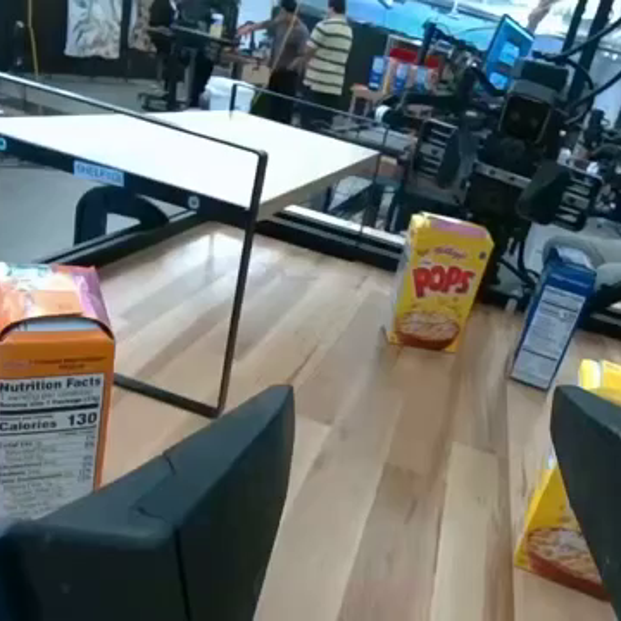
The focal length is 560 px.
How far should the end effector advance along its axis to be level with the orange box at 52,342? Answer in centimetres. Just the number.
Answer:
8.8
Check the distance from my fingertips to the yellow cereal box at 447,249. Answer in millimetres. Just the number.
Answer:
419
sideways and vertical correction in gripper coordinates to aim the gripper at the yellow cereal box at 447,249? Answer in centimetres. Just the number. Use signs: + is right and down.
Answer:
(+5.1, +6.3)
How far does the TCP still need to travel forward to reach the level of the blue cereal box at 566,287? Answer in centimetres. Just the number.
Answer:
38.0
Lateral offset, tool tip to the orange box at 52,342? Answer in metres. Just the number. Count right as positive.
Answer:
-0.129
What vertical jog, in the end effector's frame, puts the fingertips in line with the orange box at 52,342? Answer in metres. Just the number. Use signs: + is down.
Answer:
+0.022
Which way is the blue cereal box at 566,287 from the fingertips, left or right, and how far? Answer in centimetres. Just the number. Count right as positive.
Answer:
+15.5
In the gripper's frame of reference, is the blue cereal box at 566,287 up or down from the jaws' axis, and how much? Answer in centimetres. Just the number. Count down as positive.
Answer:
+9.0
